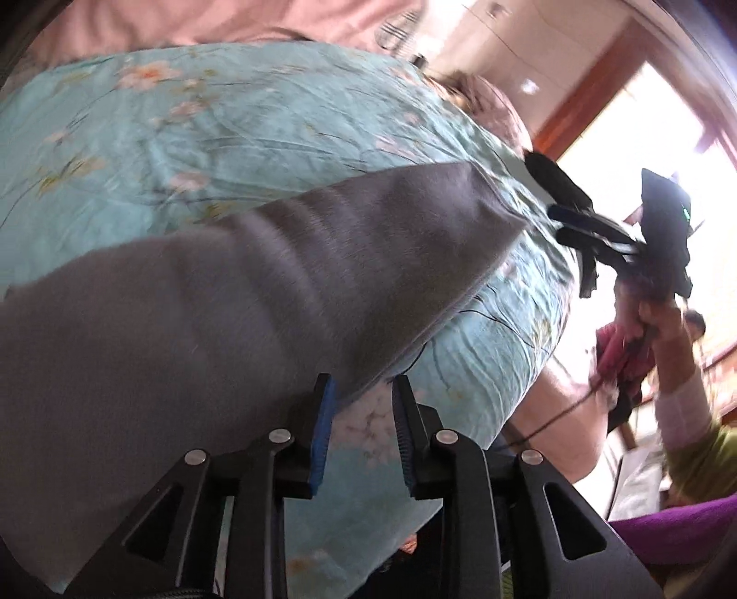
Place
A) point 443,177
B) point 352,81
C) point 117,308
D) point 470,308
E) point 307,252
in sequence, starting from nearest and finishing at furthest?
point 117,308 < point 307,252 < point 470,308 < point 443,177 < point 352,81

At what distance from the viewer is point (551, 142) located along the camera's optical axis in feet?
4.451

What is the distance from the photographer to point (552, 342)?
265 millimetres

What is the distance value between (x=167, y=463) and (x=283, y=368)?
7.9 cm

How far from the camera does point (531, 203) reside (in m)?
0.378

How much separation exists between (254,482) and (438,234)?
21.6 cm

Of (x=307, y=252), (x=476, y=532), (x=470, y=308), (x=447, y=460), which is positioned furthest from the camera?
(x=470, y=308)

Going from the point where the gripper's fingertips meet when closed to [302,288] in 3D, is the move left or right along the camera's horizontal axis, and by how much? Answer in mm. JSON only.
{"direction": "left", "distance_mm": 34}

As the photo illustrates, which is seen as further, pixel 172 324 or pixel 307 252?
pixel 307 252

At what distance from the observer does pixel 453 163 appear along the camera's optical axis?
296 mm

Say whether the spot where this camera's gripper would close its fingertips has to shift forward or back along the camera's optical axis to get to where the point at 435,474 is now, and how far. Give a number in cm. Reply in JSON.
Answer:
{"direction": "back", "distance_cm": 6.2}

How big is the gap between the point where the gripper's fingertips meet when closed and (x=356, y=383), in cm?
2.2

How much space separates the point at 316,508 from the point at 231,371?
84 mm

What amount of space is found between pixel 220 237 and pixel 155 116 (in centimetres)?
22.3

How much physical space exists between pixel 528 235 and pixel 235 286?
0.347m

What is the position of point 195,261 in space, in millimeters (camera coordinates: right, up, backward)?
(-94, 27, -140)

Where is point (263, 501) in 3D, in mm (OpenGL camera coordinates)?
(-23, -45, -53)

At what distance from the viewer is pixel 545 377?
907mm

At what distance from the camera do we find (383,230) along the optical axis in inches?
8.07

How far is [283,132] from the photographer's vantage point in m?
0.237

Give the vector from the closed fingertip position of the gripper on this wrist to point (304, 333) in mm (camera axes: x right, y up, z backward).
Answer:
(-31, 22, -18)

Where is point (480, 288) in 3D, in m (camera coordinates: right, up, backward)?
(0.100, 0.017, -0.229)

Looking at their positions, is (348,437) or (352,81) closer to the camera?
(348,437)

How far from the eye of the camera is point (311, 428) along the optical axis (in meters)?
0.084

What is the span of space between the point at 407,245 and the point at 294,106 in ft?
0.766

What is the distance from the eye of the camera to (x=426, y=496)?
67 mm
